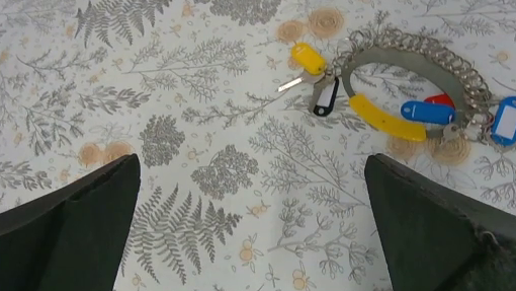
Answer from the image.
Horizontally, the blue tag at (419, 112) falls on this side of the gripper in the photo: right
To line up with the red tag at (437, 99), the gripper should sidestep right.
Moving the yellow plastic tag at (303, 52) over to the blue tag at (419, 112) requires a horizontal shift in the frame to the right.
In this shot, the vertical image direction of the yellow plastic tag at (303, 52) with respect to the red tag at (437, 99) is up.
the on-screen vertical direction for getting the blue tag at (419, 112) to the yellow plastic tag at (303, 52) is up
